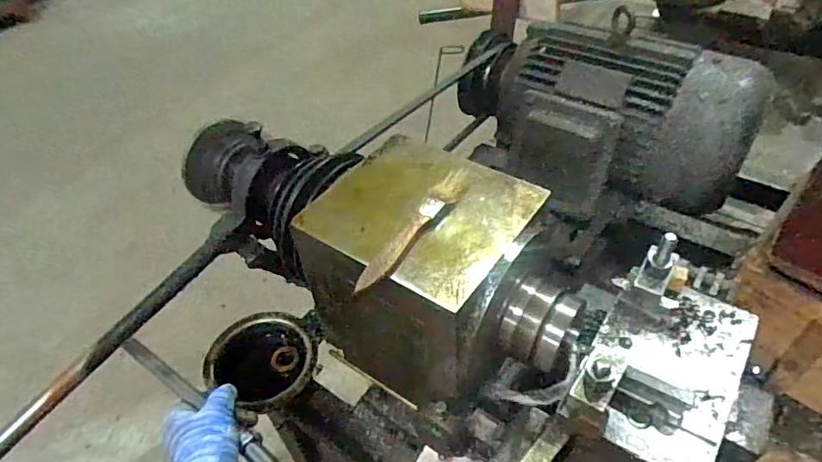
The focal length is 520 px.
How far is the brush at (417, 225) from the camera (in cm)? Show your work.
Opposite edges: (462, 170), (357, 294)
Physical size across the view: about 13.3 cm
Size in the image = sqrt((462 - 357)^2 + (294 - 170)^2) = 162 px
Depth = focal length * physical size / size in the image = 520 * 13.3 / 162 = 42.7 cm
